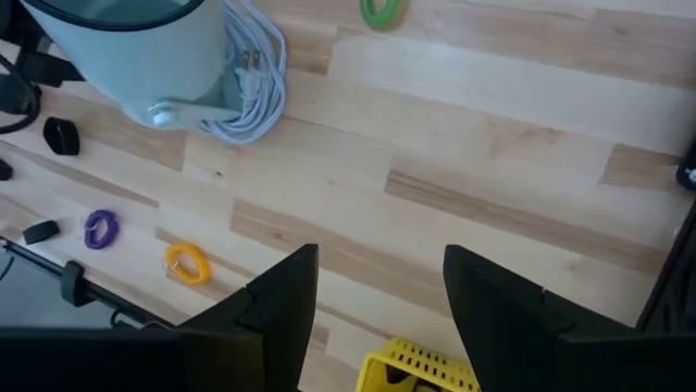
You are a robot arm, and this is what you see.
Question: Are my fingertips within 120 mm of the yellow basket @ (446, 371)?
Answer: nope

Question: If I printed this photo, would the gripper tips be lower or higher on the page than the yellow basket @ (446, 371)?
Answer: higher

